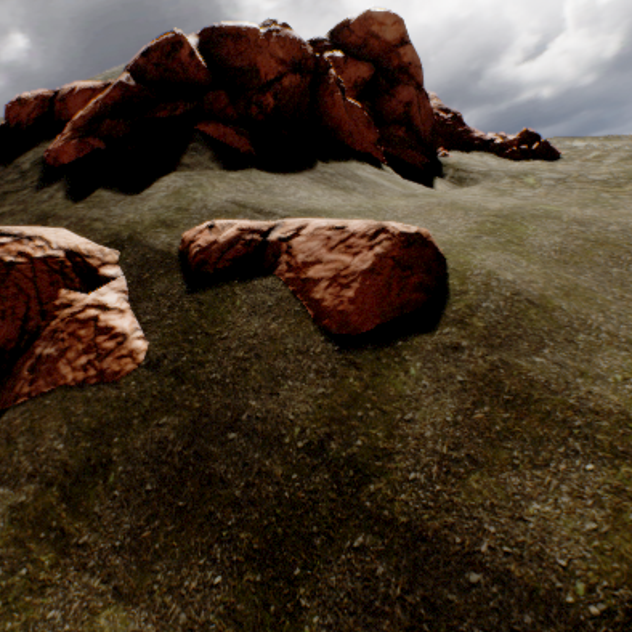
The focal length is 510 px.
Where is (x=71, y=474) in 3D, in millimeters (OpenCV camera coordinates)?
(-3355, 2123, 7110)

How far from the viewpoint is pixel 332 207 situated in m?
12.1

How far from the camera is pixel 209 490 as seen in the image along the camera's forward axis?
6.53 meters

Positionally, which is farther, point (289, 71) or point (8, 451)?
point (289, 71)

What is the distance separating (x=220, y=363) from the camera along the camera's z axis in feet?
25.9

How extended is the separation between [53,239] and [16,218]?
13.9 feet

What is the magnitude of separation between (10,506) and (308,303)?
5.00 m

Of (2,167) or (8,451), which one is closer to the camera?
(8,451)

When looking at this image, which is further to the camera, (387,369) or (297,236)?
(297,236)

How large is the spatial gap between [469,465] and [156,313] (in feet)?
18.7

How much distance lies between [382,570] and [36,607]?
388 cm

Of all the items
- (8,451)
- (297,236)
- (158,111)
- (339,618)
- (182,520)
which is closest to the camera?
(339,618)

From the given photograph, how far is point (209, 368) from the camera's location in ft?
25.8

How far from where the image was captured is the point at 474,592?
17.1 ft

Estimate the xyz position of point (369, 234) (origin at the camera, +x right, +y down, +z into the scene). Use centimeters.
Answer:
(89, -140, 863)

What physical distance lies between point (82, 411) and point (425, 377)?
5.13 metres

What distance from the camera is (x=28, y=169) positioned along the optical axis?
1538 centimetres

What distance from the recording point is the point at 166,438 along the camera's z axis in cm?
715

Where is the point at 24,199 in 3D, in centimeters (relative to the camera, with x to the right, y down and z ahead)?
(-823, -330, 1380)

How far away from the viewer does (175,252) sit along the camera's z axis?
33.3 ft

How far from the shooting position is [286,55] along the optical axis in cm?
1674

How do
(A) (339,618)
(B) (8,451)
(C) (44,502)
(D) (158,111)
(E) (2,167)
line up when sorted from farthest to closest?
(E) (2,167) → (D) (158,111) → (B) (8,451) → (C) (44,502) → (A) (339,618)

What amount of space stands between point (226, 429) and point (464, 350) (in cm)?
342
